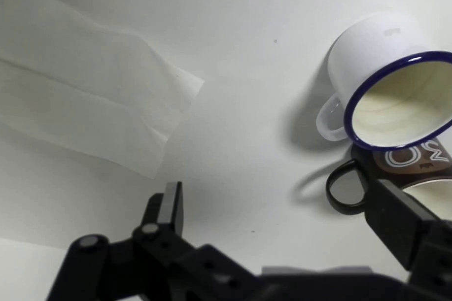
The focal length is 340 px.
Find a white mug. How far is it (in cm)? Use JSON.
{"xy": [402, 82], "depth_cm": 31.3}
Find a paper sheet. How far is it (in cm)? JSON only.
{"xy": [76, 83], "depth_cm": 33.0}
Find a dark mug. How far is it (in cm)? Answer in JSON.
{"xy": [420, 168], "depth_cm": 31.6}
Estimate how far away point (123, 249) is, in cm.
11.5
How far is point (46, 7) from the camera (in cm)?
27.6
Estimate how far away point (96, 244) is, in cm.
10.5
